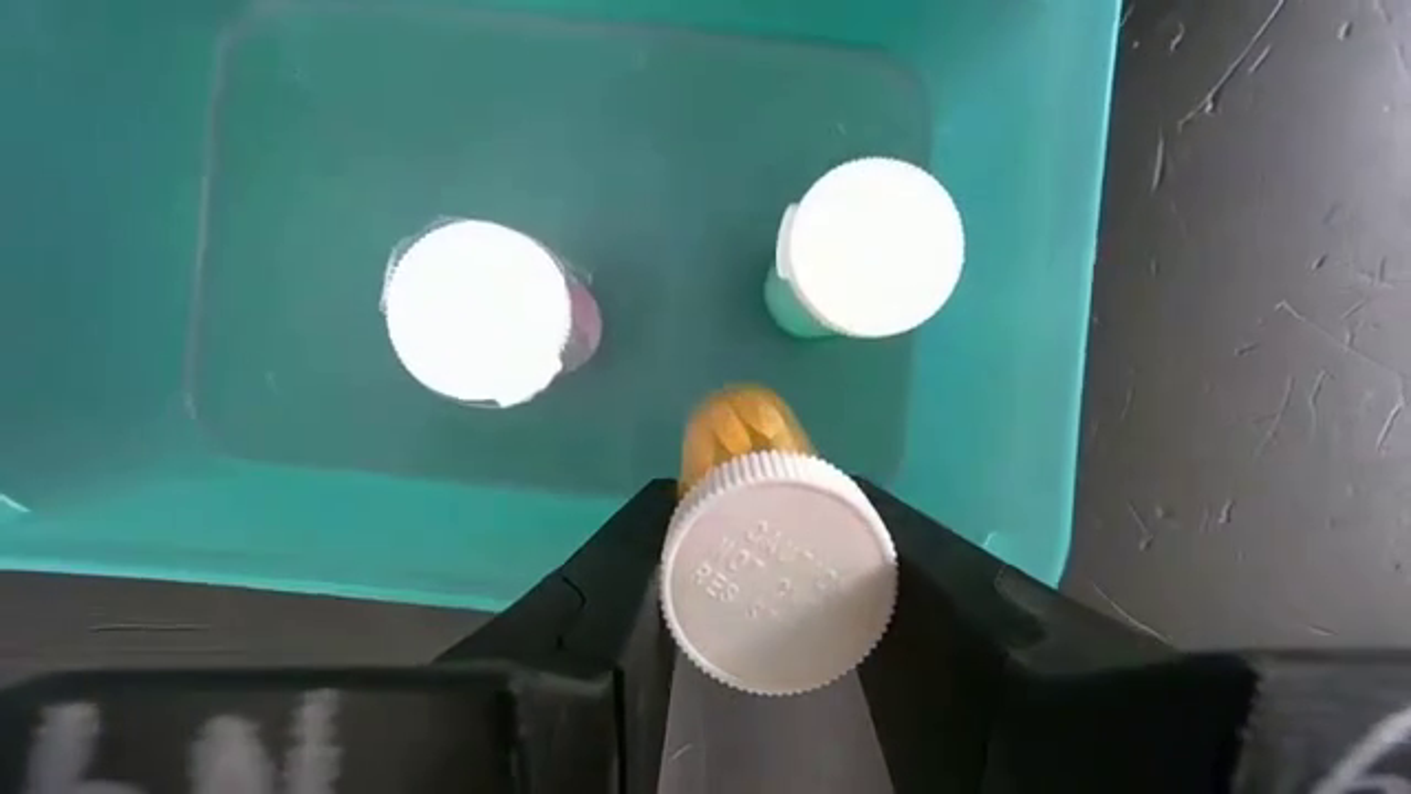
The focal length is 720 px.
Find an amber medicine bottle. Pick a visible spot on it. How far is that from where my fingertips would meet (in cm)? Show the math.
Where the fingertips would meet: pixel (771, 516), depth ≈ 10.9 cm
Amber medicine bottle: pixel (777, 565), depth ≈ 7.3 cm
Ahead = object depth − fingertip depth = 7.3 − 10.9 = -3.6 cm
Right of the fingertips ≈ -0.3 cm
Down from the fingertips ≈ -0.1 cm
Distance = √(ahead² + right² + down²) = √((-3.6)² + (-0.3)² + (-0.1)²) = 3.6 cm
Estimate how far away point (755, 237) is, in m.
0.160
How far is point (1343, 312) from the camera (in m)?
0.165
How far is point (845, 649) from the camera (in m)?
0.074
